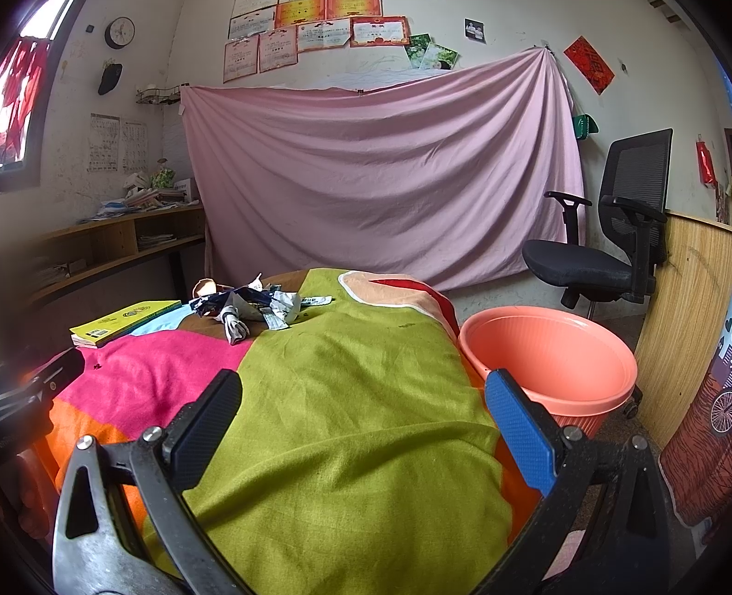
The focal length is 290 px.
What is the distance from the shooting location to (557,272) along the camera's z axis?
648mm

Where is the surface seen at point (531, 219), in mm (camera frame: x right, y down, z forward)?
(767, -356, 1118)

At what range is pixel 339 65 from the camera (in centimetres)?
99.8

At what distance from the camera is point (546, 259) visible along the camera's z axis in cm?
75.5

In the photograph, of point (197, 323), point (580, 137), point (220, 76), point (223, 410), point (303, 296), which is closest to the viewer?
point (223, 410)

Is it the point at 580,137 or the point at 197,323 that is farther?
the point at 580,137

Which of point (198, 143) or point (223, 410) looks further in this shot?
point (198, 143)

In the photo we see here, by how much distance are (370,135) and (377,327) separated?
104.3cm

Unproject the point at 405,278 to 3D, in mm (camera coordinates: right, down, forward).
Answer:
(73, -36, 519)

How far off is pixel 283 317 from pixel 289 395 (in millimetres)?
153

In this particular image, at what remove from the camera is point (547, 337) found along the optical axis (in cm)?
43.2

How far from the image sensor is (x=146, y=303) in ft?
1.505

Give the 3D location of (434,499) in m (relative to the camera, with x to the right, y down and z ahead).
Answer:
(0.037, 0.107, 0.119)

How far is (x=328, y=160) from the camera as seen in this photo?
1.111 m

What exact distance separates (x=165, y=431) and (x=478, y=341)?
0.412m

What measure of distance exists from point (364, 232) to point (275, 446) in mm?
1118

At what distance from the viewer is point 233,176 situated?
1085 mm

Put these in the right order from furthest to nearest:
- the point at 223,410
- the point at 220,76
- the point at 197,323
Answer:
the point at 220,76 → the point at 197,323 → the point at 223,410

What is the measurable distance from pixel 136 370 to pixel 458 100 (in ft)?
4.594

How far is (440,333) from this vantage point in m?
0.320

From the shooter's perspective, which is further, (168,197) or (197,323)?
(168,197)

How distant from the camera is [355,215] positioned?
117.7cm

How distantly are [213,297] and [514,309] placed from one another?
1.575 ft
